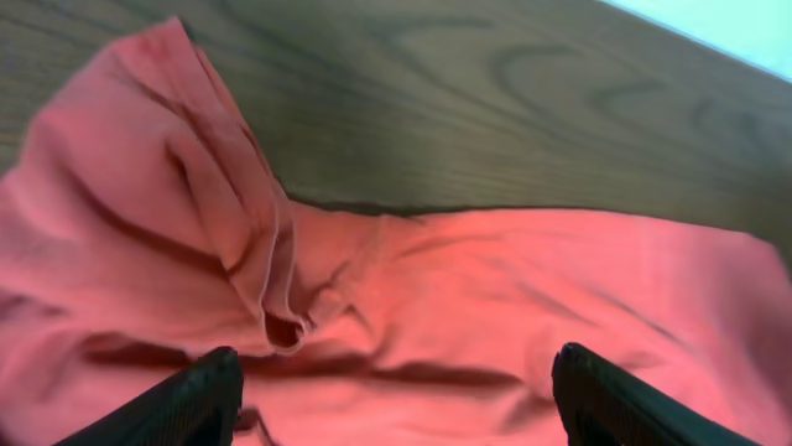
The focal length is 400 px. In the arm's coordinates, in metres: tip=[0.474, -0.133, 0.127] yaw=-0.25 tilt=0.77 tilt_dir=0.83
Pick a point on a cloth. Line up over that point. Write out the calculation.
Cloth: at (397, 321)
Where the gripper would land: (297, 335)
Offset right in the picture ~ 0.058 m
Offset up in the picture ~ 0.006 m
Picture right, in the arm's axes = (cos(yaw), sin(yaw)) = (cos(-0.25), sin(-0.25)) = (0.969, -0.247)
Picture up, in the arm's axes = (-sin(yaw), cos(yaw)) = (0.247, 0.969)
Move = offset right * picture right + offset up * picture up = 0.058 * (0.969, -0.247) + 0.006 * (0.247, 0.969) = (0.058, -0.009) m
Target = tip + move = (0.474, -0.133) + (0.058, -0.009) = (0.532, -0.142) m
Distance to move = sqrt(0.058**2 + (-0.009)**2) = 0.059 m
Already lined up (within 0.02 m)? 0.059 >= 0.02, so no
